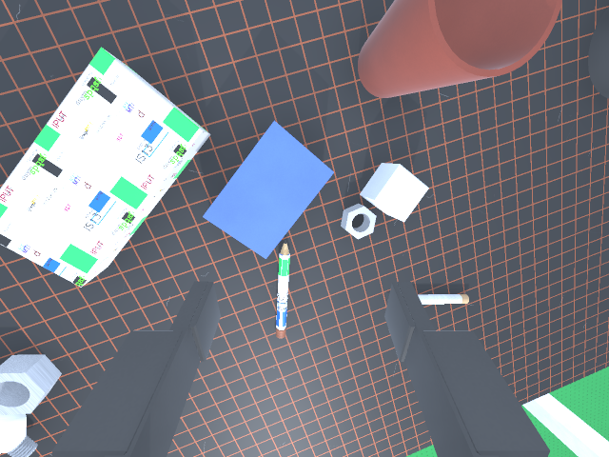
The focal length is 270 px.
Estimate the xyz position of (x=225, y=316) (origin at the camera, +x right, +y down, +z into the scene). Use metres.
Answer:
(-0.072, 0.080, 0.247)

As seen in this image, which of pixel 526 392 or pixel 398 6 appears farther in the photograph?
pixel 526 392

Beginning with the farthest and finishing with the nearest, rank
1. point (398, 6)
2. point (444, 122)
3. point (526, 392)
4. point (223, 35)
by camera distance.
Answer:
point (526, 392) > point (444, 122) > point (223, 35) > point (398, 6)

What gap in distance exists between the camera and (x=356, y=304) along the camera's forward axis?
0.270 meters

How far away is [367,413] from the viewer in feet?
1.018

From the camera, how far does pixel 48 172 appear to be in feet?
0.533

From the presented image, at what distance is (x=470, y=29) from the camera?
0.166 metres

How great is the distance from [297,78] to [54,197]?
18.0 cm

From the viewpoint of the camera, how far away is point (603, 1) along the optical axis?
23.7 centimetres

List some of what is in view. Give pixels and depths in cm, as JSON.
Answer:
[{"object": "nut", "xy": [364, 226], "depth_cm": 24.2}, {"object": "cube", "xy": [394, 190], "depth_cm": 21.1}, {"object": "cup", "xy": [468, 31], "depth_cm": 16.7}, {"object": "block", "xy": [268, 191], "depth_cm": 19.2}, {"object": "box", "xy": [95, 171], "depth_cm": 16.7}, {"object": "pencil", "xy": [283, 291], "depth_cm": 24.2}]

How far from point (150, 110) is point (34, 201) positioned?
0.089 m

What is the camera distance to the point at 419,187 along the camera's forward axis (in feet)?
0.701

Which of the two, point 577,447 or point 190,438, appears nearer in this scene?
point 190,438

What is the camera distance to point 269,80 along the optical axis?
0.205 meters

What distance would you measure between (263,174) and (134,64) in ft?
0.381

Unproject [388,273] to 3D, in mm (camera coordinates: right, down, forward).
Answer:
(83, 44, 268)

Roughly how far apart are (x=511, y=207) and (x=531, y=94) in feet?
0.339

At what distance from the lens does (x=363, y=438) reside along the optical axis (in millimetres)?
319
